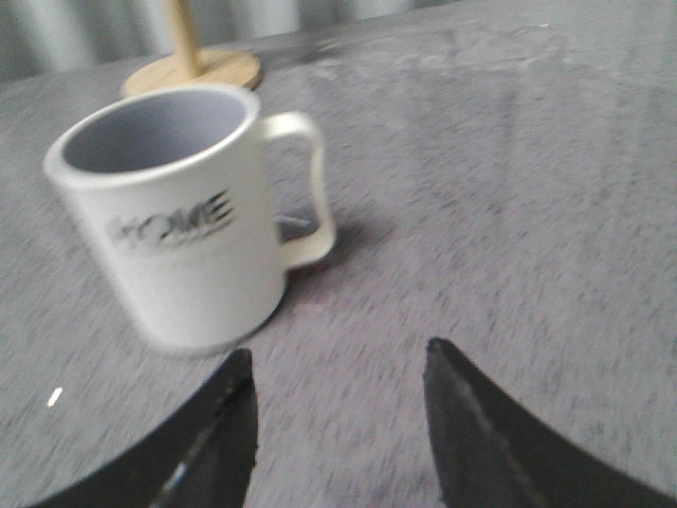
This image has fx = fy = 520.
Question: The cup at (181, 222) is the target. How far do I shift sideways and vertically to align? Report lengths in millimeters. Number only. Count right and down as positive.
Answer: -59, -10

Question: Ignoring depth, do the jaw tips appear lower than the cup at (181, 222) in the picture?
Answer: yes

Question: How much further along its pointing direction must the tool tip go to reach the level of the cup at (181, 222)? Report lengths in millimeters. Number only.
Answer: 85

